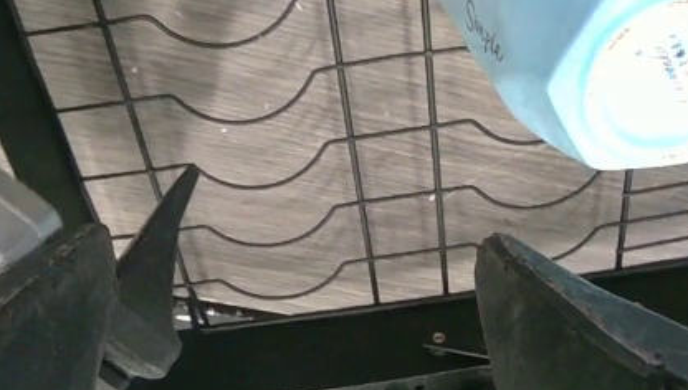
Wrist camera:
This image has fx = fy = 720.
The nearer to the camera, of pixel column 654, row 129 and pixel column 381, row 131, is pixel column 654, row 129.
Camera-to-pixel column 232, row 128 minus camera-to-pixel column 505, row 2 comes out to 130 millimetres.
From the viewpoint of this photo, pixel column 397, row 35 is 315 millimetres away.
